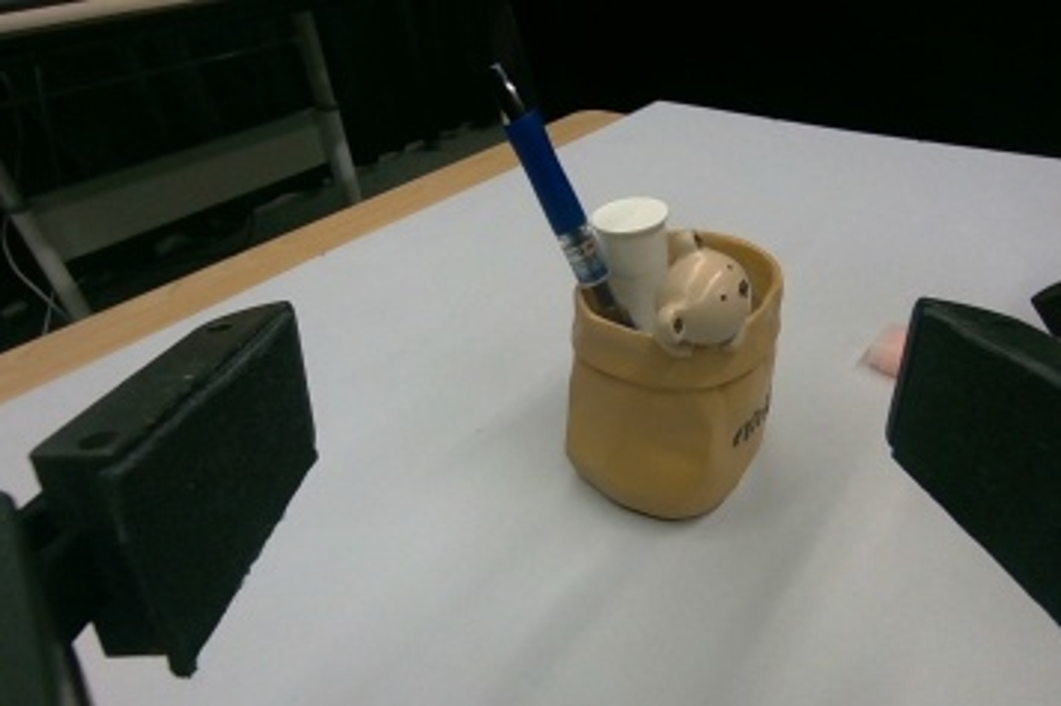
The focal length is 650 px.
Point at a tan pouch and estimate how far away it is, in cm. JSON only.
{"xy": [666, 412], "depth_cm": 21.0}
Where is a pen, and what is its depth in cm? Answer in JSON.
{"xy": [526, 126], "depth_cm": 19.3}
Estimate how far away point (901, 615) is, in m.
0.20
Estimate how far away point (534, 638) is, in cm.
20.4
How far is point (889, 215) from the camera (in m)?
0.42
